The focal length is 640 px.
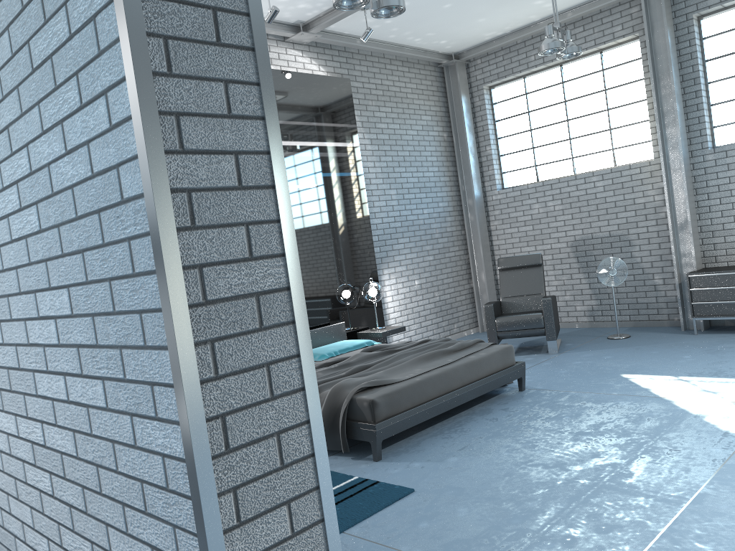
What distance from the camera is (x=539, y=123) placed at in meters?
8.73

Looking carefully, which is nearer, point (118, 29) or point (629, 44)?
point (118, 29)

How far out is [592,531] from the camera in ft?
9.62

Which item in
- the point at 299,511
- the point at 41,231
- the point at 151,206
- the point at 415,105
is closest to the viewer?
the point at 151,206

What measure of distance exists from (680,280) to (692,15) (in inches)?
116

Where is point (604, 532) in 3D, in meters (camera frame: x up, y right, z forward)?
(-1.17, 1.08, 2.90)

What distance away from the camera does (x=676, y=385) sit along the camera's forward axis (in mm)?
5108

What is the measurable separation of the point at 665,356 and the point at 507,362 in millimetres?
1793

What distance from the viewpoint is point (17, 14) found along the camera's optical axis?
150cm

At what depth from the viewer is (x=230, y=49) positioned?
128cm

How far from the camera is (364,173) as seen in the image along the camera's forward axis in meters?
7.95

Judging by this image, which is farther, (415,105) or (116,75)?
(415,105)

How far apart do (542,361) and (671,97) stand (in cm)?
332

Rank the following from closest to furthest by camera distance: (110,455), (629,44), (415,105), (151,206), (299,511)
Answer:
1. (151,206)
2. (299,511)
3. (110,455)
4. (629,44)
5. (415,105)

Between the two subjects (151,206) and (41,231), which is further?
(41,231)

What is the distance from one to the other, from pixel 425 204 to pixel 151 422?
768cm

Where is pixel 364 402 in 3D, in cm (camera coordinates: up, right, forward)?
(-88, -2, 438)

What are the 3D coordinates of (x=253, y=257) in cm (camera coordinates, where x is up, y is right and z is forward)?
(4, -23, 129)

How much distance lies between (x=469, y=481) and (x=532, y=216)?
18.6 ft

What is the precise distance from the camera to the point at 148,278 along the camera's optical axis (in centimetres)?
120

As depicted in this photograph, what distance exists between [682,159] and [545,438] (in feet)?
14.1

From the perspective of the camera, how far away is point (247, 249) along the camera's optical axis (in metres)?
1.28

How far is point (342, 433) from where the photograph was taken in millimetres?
4459
